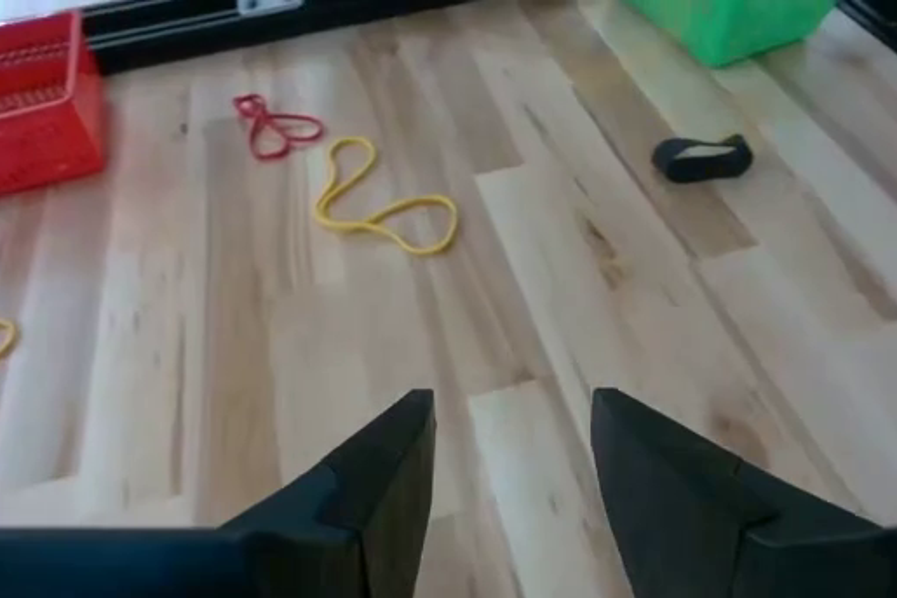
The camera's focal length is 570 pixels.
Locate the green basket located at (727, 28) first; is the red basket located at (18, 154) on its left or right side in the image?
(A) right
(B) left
B
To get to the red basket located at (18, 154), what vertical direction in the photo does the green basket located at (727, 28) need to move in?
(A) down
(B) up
A
